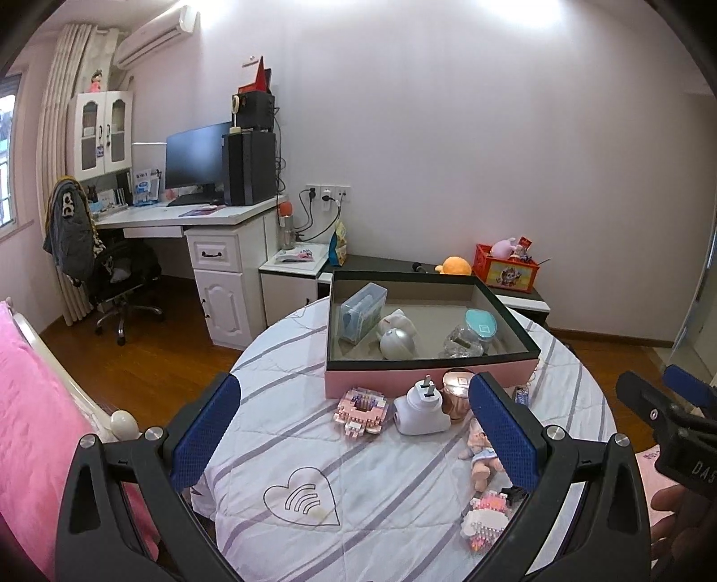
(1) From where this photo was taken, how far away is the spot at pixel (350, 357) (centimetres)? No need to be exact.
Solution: 37cm
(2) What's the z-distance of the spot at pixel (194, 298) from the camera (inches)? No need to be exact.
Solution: 72in
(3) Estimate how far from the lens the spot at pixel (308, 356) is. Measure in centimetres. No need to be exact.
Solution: 37cm
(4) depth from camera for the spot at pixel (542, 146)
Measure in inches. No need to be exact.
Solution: 43in
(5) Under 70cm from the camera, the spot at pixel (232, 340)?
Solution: no
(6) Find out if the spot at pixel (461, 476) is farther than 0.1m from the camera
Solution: yes
